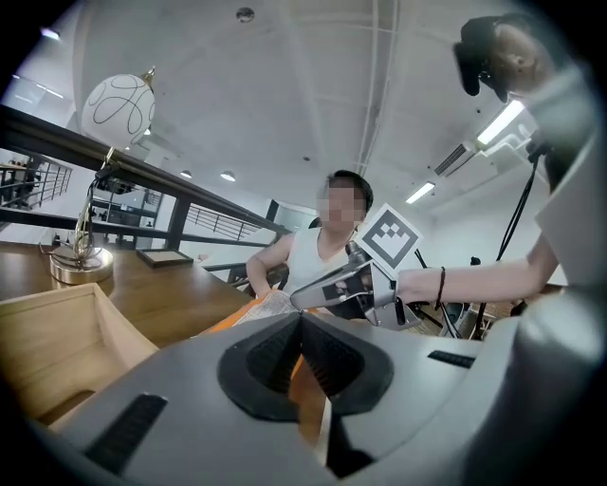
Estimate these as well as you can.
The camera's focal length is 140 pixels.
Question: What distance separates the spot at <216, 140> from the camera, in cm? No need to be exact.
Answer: 345

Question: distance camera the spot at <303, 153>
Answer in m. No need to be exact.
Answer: 3.49

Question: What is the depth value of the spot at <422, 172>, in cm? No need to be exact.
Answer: 266

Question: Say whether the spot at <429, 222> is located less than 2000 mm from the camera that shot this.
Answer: nope

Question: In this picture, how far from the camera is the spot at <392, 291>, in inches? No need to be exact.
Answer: 6

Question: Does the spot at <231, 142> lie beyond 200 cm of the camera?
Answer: yep

